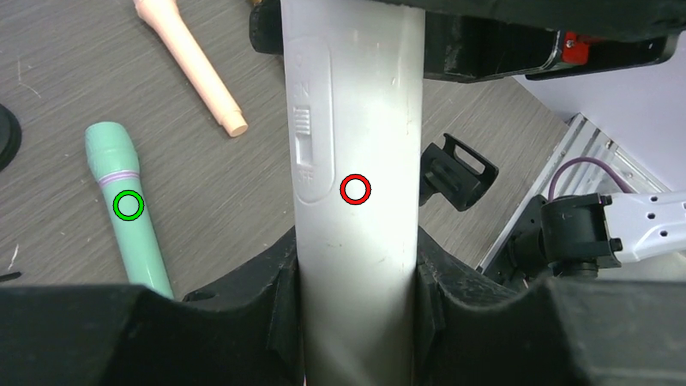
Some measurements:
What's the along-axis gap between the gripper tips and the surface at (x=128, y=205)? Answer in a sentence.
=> Along the gripper's pointing direction, the surface at (x=128, y=205) lies ahead of the fingertips by 0.134 meters.
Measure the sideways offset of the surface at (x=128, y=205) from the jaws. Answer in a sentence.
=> In the left-right direction, the surface at (x=128, y=205) is displaced from the claw by 0.230 meters left.
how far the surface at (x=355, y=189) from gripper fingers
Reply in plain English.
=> Straight-line range from the fingertips to the surface at (x=355, y=189): 0.063 meters.
